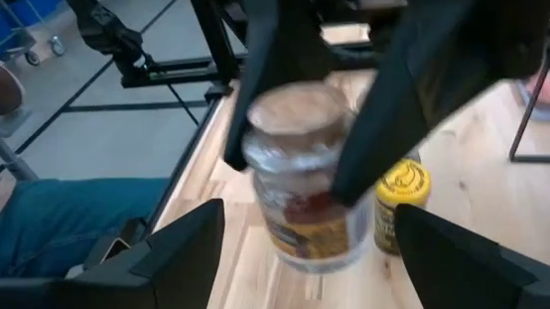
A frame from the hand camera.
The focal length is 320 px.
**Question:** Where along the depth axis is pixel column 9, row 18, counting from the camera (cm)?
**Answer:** 308.2cm

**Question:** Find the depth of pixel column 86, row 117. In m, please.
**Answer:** 2.258m

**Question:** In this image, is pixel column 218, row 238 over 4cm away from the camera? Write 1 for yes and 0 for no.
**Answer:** 1

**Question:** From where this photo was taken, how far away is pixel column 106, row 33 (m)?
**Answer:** 0.671m

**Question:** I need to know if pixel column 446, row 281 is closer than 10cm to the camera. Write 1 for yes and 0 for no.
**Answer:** 1

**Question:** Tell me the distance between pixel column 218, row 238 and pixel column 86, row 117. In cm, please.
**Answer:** 253.3cm

